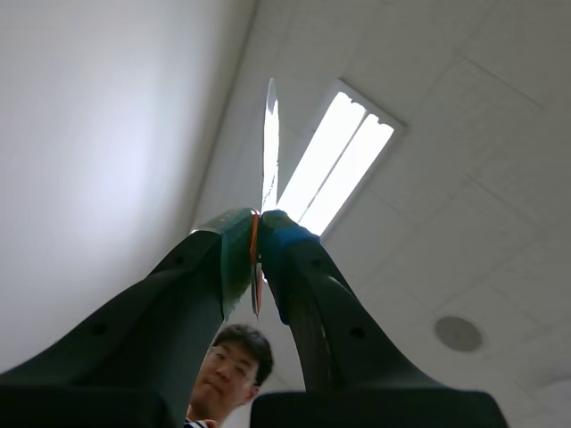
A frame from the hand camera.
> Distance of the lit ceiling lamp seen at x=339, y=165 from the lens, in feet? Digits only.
4.9
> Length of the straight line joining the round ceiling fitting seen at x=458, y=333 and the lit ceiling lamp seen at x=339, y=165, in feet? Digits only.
3.0
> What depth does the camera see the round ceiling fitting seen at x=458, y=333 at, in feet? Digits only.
5.1
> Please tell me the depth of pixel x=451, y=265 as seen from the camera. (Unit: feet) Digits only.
4.6
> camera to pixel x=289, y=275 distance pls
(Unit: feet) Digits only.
0.3
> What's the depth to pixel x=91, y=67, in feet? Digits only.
3.2
